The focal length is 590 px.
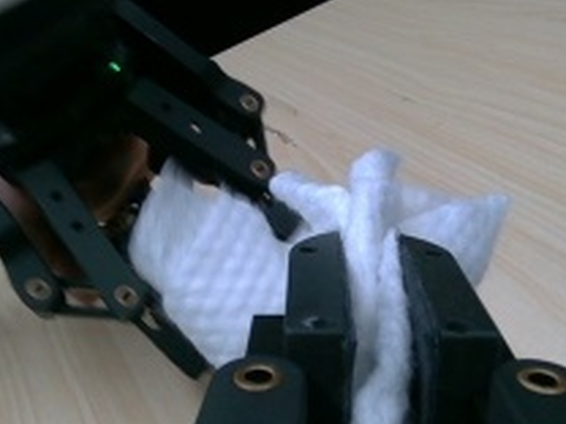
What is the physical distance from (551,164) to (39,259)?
25.7 centimetres

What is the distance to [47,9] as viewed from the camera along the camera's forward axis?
144 mm

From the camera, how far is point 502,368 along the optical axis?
67 millimetres

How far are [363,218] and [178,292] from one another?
69mm

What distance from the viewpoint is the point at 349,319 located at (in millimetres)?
79

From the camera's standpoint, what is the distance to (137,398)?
25.8 centimetres

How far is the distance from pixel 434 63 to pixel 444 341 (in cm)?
39.7

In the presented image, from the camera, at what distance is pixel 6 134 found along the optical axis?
16.2 centimetres

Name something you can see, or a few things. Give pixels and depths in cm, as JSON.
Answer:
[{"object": "white wet wipe", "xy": [208, 251], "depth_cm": 15.8}]

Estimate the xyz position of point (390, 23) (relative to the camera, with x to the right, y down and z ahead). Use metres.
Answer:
(0.094, -0.165, 0.519)

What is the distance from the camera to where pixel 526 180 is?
0.303 m

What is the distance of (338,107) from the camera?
0.421 meters

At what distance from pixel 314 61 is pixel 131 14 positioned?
328 mm

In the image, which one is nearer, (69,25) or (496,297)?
(69,25)

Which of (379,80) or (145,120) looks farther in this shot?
(379,80)

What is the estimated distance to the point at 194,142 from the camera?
0.586 ft

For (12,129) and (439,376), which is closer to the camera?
(439,376)

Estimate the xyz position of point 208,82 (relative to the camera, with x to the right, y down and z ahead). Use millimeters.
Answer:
(-23, -40, 186)
